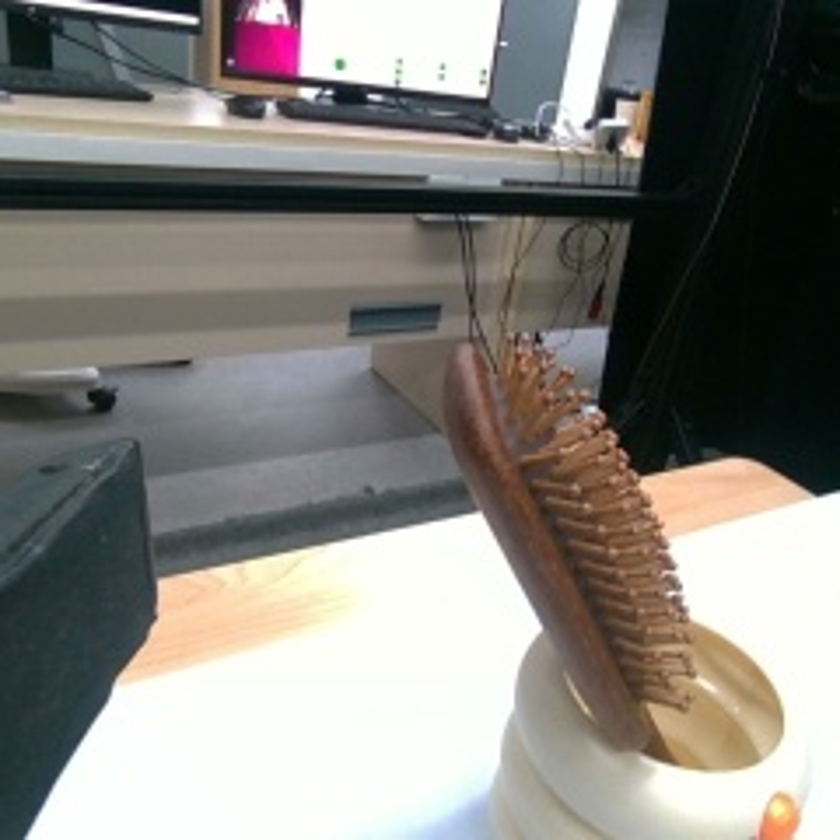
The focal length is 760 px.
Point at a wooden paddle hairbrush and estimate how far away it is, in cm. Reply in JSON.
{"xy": [554, 481], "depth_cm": 19.4}
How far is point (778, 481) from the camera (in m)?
0.658
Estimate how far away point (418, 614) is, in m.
0.430
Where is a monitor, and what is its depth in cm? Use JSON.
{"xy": [397, 47], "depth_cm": 162.8}
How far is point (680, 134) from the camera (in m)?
1.342
